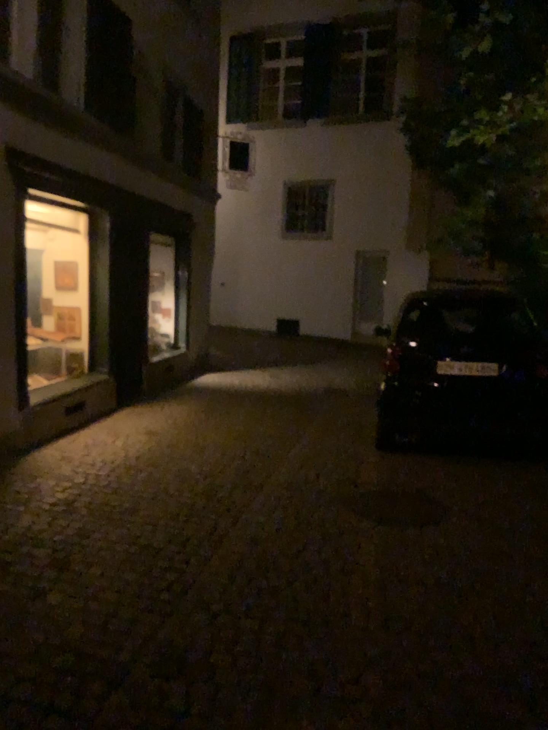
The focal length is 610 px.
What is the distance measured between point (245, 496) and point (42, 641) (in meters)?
2.06

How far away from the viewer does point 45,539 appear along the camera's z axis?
140 inches

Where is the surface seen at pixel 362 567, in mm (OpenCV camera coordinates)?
(496, 1165, 3402)

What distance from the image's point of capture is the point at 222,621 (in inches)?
111

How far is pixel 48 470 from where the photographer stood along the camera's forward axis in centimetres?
473

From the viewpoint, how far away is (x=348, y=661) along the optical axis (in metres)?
2.55

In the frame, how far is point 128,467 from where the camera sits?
4.93m

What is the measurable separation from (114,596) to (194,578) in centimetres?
43

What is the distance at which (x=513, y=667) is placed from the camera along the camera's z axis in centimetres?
250

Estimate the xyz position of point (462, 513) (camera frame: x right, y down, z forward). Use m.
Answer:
(1.30, 1.07, 4.22)

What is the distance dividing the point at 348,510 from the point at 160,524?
130cm

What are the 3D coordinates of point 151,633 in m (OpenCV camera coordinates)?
(-0.54, 1.22, 2.72)

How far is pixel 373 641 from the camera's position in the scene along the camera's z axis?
2695mm

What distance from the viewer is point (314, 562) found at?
3.46m

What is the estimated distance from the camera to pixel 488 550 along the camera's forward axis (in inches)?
143
